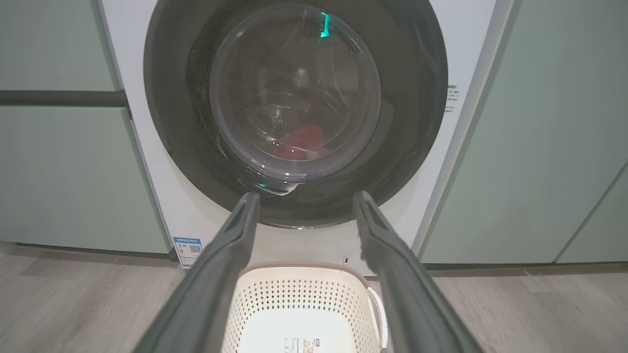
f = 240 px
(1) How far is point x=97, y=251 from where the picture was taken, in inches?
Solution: Roughly 26.7 inches.
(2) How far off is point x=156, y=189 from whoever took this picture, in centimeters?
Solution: Roughly 52.4 centimeters.
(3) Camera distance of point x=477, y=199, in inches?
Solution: Roughly 21.4 inches.
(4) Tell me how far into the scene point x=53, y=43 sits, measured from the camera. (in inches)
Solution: Roughly 14.7 inches.
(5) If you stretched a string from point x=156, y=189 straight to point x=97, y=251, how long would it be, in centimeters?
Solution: Roughly 37.7 centimeters.
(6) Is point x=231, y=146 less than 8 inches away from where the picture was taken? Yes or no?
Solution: No.
